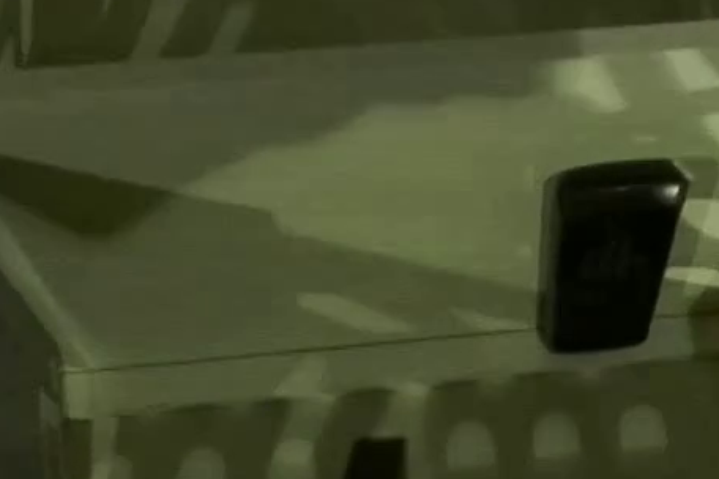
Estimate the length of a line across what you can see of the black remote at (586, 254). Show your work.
Actual size ≈ 5.7 cm
Edges: (540, 252), (669, 259)
Size in the image = √((669 − 540)² + (259 − 252)²) = 129 px
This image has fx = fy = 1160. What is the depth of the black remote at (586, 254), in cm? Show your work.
Depth = focal length × actual size / size in the image = 1160 × 5.7 / 129 = 51.3 cm
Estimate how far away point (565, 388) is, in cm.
59.7
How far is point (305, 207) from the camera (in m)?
0.464
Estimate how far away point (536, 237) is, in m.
0.508
